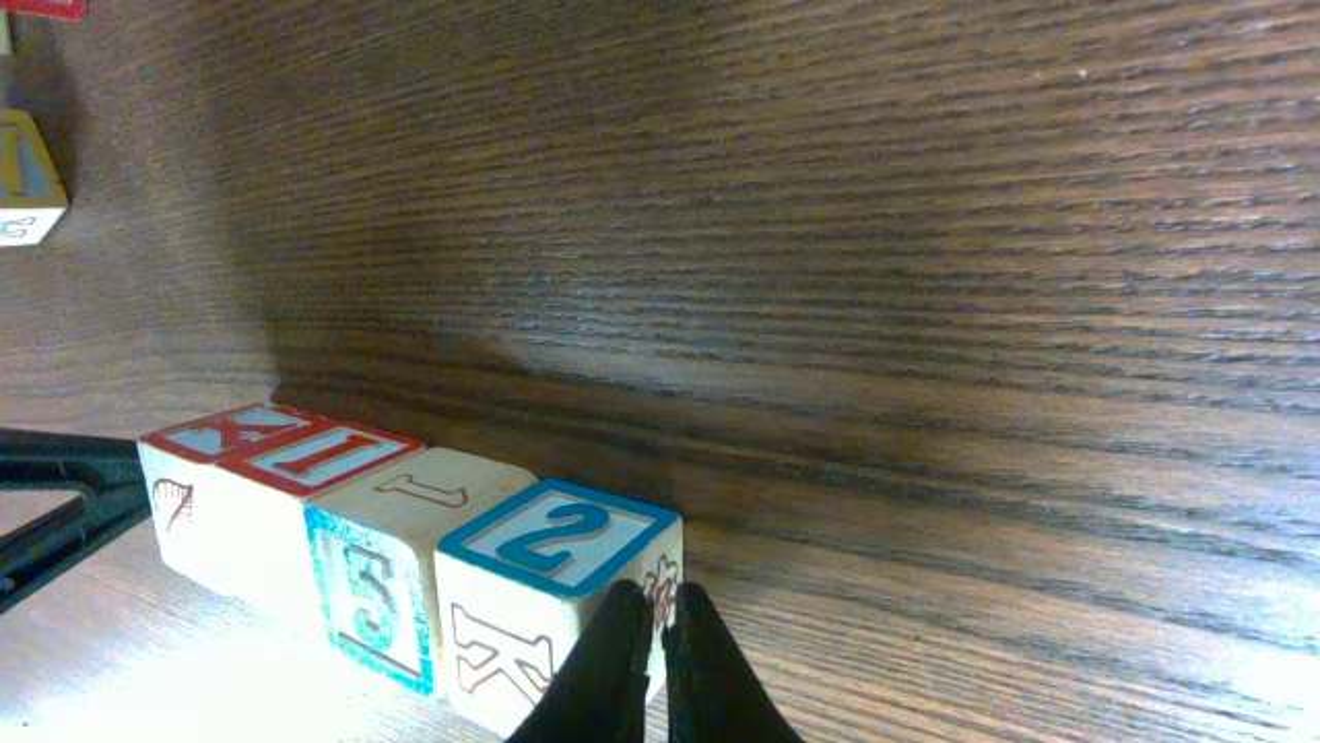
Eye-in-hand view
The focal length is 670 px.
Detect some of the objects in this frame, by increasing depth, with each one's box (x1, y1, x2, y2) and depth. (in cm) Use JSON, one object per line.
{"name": "wooden alphabet block", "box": [435, 481, 683, 737], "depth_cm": 9.0}
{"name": "wooden alphabet block", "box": [305, 448, 536, 693], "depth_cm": 10.5}
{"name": "wooden alphabet block", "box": [138, 405, 423, 623], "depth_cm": 12.5}

